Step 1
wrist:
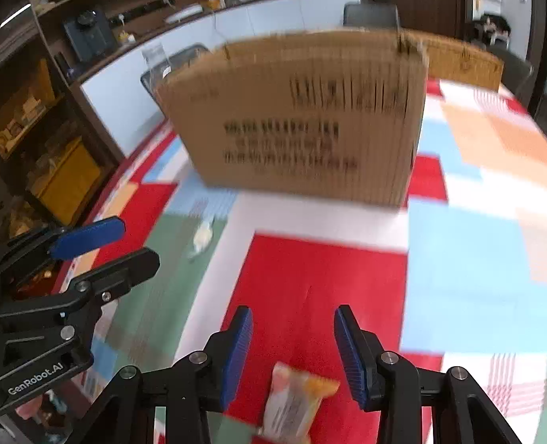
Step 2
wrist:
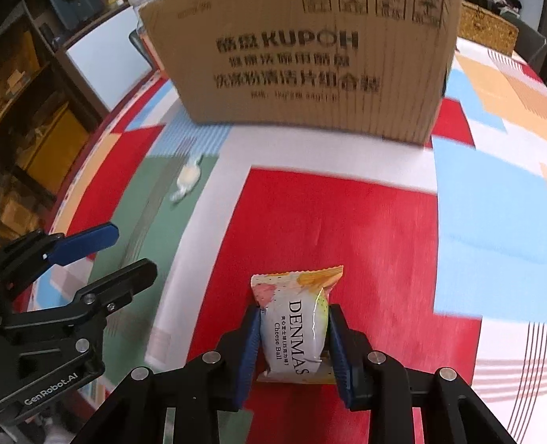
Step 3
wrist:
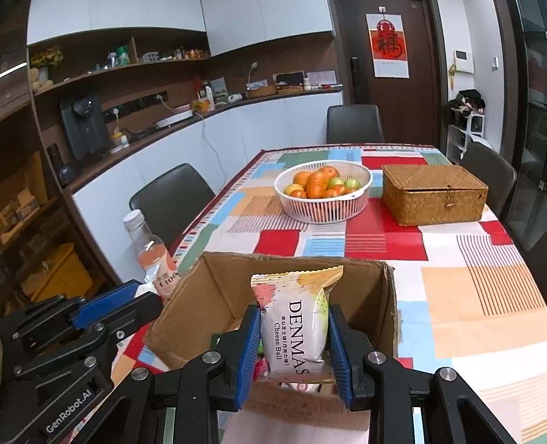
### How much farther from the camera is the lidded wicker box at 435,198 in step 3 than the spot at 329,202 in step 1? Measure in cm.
19.8 cm

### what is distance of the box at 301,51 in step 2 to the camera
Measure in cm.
approx. 13.6 cm

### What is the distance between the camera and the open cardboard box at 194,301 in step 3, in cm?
approx. 28.5 cm

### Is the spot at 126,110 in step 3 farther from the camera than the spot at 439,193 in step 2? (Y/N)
Y

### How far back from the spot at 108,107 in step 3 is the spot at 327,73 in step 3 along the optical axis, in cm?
approx. 58.6 cm

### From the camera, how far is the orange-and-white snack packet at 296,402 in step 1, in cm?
approx. 13.1 cm

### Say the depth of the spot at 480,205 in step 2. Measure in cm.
approx. 14.0 cm

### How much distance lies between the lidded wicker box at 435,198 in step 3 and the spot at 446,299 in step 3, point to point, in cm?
approx. 23.2 cm

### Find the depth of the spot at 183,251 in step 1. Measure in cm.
approx. 25.6 cm

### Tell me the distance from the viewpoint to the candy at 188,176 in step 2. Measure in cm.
approx. 20.1 cm

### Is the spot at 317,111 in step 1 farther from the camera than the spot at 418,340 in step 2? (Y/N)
Y

